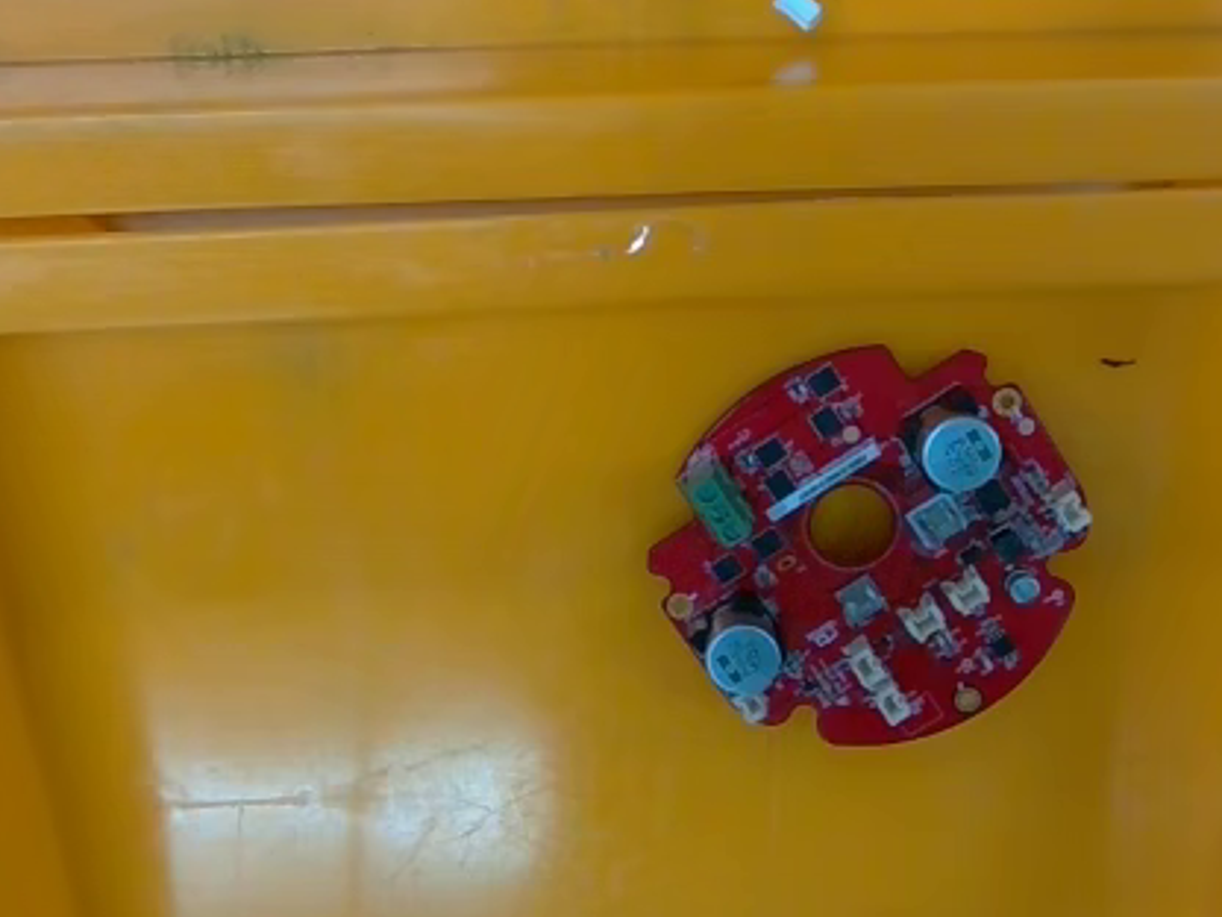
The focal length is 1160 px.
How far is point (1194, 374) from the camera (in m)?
0.254
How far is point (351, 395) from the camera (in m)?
0.249
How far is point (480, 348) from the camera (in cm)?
24.7
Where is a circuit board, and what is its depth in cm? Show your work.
Pixel: (962, 589)
Edges: (699, 664), (1046, 432)
Size in the image = sqrt((1046 - 699)^2 + (664 - 432)^2) = 417 px
Real size ≈ 8.9 cm
Distance from the camera = focal length * real size / size in the image = 1160 * 8.9 / 417 = 24.8 cm
